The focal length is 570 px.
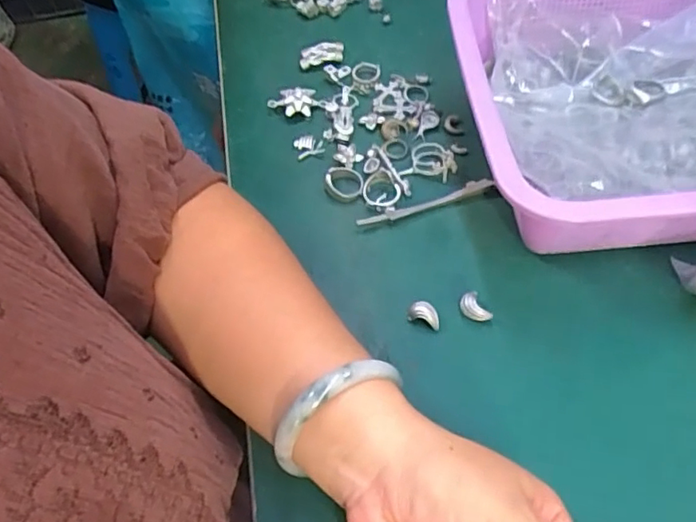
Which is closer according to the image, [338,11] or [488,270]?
[488,270]

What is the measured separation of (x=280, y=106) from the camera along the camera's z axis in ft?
1.438

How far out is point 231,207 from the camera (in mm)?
319

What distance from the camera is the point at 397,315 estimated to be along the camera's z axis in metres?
0.352

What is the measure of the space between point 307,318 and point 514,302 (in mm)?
141

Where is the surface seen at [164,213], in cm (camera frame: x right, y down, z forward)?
(-9.2, -2.4, 28.6)

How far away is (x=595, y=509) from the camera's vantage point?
286 millimetres

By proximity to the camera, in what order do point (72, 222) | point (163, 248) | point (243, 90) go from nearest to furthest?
point (72, 222), point (163, 248), point (243, 90)

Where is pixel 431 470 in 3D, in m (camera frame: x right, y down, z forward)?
(0.032, 0.081, 0.219)

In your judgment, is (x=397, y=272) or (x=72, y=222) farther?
(x=397, y=272)

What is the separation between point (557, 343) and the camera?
0.334 metres

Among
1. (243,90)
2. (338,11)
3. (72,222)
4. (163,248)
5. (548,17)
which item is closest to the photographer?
(72,222)

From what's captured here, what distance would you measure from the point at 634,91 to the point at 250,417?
0.322 meters

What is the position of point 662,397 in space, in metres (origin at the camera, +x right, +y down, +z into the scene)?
(0.172, 0.075, 0.312)

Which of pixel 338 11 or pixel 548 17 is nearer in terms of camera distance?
pixel 548 17

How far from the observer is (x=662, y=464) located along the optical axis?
29.4cm

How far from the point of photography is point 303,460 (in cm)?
25.6

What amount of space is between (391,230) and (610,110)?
6.56 inches

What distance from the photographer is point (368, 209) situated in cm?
38.6

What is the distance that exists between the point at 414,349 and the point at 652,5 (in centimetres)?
30.4

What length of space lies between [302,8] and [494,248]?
0.292 metres

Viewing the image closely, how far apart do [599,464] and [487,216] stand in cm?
16.3

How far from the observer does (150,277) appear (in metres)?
0.281
